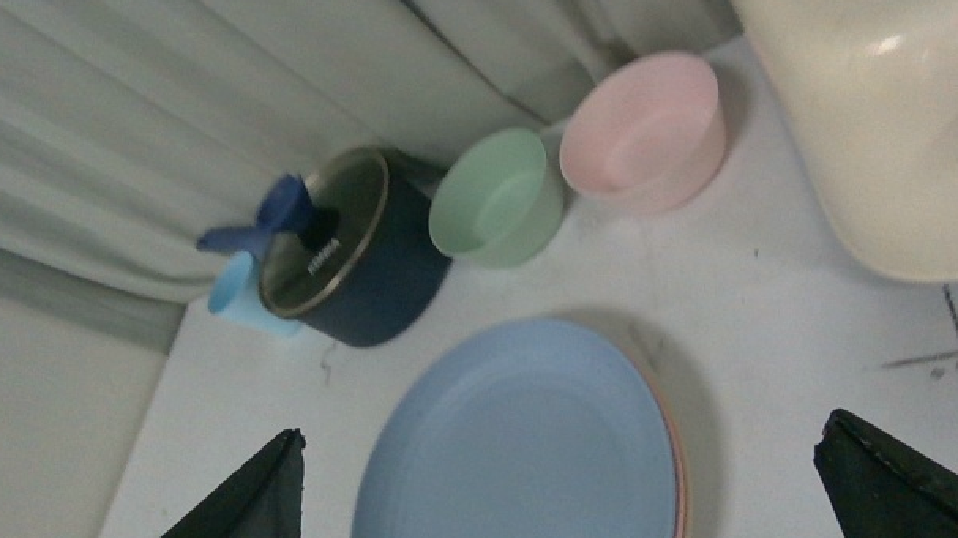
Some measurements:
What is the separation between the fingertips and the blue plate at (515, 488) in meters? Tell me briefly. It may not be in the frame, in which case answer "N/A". Approximately 0.313 m.
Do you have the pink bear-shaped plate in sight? No.
